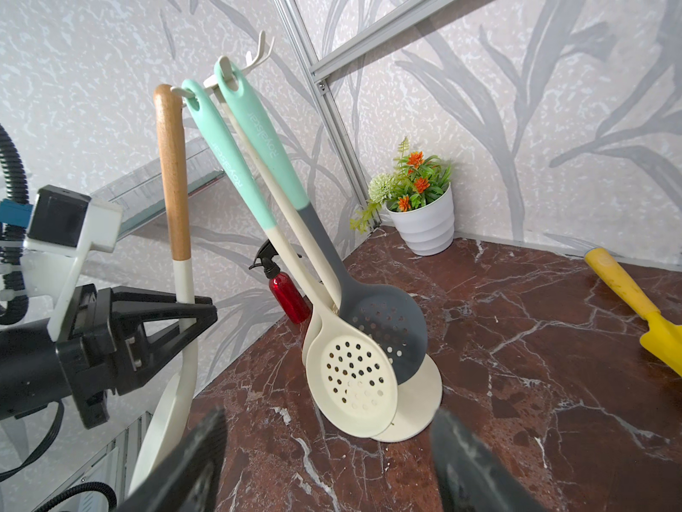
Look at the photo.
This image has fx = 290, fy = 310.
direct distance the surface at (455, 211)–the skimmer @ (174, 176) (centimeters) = 57
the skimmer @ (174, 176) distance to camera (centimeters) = 21
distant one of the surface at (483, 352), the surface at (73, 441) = surface at (73, 441)
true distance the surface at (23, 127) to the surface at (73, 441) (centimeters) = 56
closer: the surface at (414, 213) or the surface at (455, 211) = surface at (414, 213)
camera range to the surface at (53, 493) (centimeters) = 55
